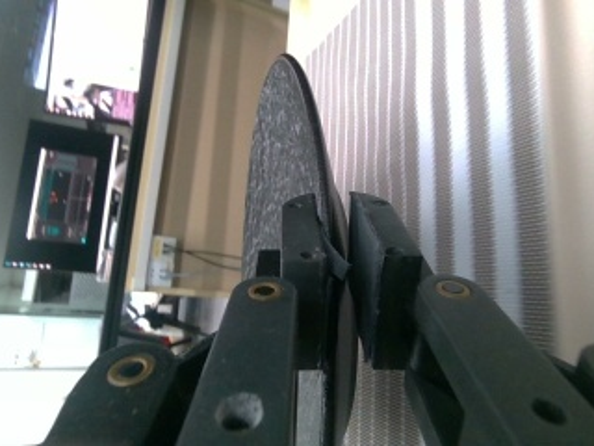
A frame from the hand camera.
* **viewer distance to pixel column 398, row 91:** 10.0 in
* **distance from pixel column 201, row 160 to pixel column 568, row 277:** 56.8 in
* **spatial distance pixel column 552, row 316 to pixel column 407, row 274:** 4.0 in
* **closer to viewer pixel column 407, row 274 vs pixel column 201, row 160:** pixel column 407, row 274
* **farther item, pixel column 552, row 316 vs pixel column 359, row 43:** pixel column 359, row 43
* **camera-to-pixel column 84, row 210 distance:** 71.4 in
